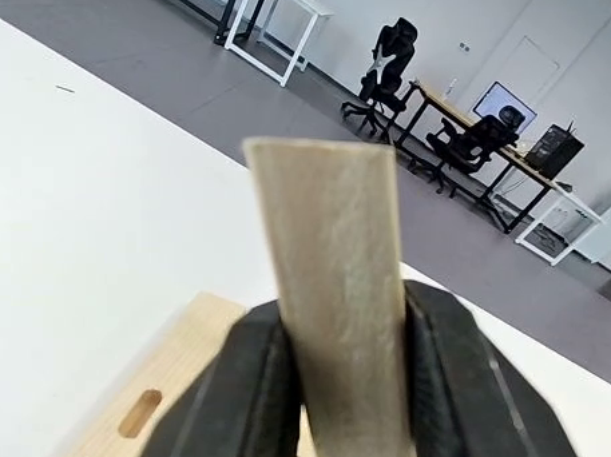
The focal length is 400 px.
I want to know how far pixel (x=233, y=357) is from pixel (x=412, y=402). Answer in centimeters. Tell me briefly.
As the crow flies, pixel (x=233, y=357) to pixel (x=412, y=402) is 3.5cm.
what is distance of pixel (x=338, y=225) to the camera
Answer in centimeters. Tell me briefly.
The z-distance from the camera to pixel (x=338, y=225) is 6.9cm.
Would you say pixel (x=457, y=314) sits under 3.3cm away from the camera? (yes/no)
no
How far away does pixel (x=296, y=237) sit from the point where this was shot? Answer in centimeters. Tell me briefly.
Measured from the camera, pixel (x=296, y=237) is 7.0cm away.
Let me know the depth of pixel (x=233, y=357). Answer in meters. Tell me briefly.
The range from the camera to pixel (x=233, y=357) is 0.068m.
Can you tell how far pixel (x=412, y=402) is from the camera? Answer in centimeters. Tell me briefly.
The range from the camera to pixel (x=412, y=402) is 7.3cm.
